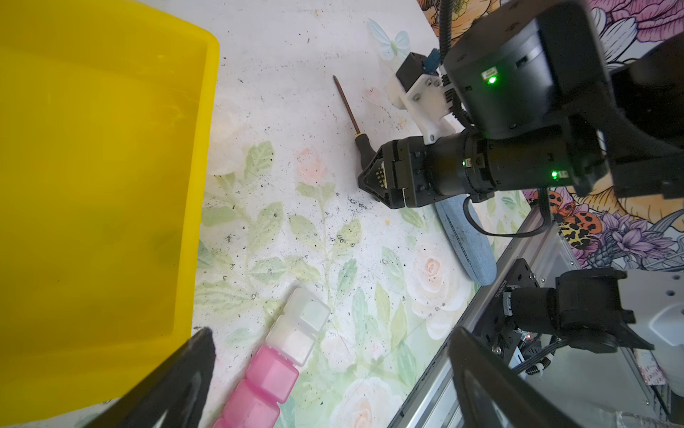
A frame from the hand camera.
pixel <54, 101> distance from viewpoint (cm): 19.2
how much farther pixel <442, 320> is than pixel <206, 254> (cm): 10.4
more distant: pixel <83, 344> or pixel <404, 278>: pixel <404, 278>
range pixel <206, 254> to pixel <83, 344> (cm): 9.1
